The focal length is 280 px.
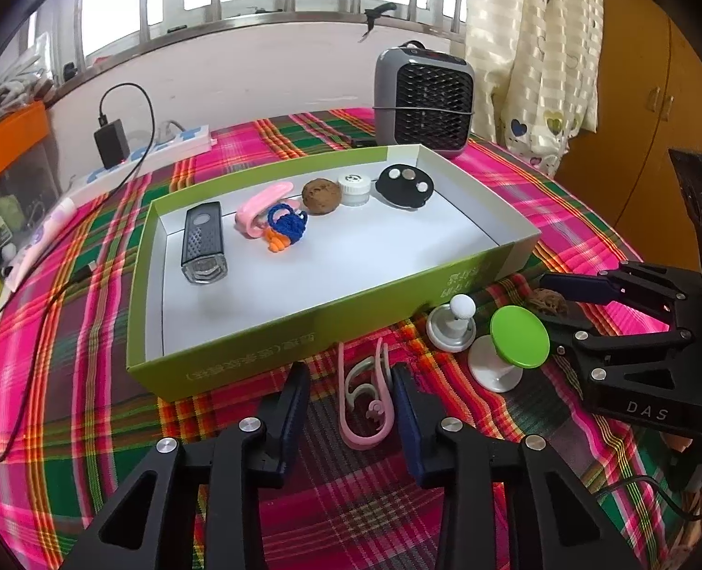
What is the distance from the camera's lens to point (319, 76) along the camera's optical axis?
45.2cm

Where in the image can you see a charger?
(113, 139)

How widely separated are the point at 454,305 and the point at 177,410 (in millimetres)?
137

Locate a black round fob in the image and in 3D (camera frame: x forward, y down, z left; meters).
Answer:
[405, 186], at (0.212, -0.078, -0.043)

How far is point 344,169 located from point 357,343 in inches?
6.06

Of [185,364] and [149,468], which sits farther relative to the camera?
[185,364]

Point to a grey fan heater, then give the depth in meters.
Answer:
[424,102], 0.241 meters

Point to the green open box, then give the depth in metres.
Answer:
(239, 368), 0.112 metres

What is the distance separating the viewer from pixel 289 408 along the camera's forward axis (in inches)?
3.30

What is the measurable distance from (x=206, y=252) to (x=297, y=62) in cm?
49.2

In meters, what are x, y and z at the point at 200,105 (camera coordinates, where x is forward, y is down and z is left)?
(0.394, -0.336, 0.277)

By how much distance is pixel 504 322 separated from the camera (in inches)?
4.48

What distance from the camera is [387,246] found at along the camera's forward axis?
0.613 ft

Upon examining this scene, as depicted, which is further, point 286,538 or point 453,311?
point 453,311

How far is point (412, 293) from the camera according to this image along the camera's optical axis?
5.07 inches

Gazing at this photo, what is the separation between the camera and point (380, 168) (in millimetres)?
239

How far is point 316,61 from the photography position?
0.43 metres

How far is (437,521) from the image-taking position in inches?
3.16

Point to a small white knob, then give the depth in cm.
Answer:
[452, 323], 12.5 cm

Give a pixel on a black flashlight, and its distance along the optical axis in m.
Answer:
(202,242), 0.150 m

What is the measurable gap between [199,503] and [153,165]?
0.39 meters

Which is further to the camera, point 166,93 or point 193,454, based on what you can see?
point 166,93

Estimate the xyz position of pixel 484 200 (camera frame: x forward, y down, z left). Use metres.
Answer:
(0.194, -0.065, -0.102)
